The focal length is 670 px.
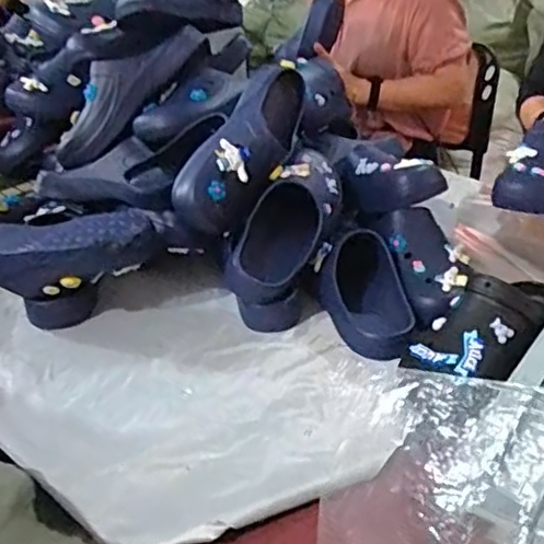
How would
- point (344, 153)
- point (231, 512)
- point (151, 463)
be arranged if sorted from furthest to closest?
1. point (344, 153)
2. point (151, 463)
3. point (231, 512)

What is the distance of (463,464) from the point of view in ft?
1.845

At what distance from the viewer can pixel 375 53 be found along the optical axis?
158.0cm

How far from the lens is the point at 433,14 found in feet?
5.080

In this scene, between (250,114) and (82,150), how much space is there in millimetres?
344

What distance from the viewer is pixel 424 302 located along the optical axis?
870 mm

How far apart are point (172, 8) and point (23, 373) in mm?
648

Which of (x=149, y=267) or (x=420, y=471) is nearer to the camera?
(x=420, y=471)

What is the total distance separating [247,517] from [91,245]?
15.30 inches

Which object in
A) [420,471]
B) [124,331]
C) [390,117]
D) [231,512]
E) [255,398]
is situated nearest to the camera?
[420,471]

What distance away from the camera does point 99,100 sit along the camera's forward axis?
44.62 inches

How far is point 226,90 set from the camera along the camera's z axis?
115.7 cm

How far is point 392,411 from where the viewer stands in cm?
60.5

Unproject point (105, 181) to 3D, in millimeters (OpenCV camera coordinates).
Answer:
(-275, -150, 1121)

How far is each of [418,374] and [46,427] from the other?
42.2 centimetres

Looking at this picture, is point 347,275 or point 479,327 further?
point 347,275

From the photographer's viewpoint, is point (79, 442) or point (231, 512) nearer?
point (231, 512)

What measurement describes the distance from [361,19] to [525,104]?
446mm

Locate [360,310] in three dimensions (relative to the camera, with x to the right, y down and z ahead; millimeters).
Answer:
(121, 52, 910)

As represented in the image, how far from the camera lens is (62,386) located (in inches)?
32.74

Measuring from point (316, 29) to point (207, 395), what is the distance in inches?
38.84

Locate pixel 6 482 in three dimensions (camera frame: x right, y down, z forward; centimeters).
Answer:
(-25.8, 20.4, 65.6)

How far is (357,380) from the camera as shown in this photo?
2.646 feet
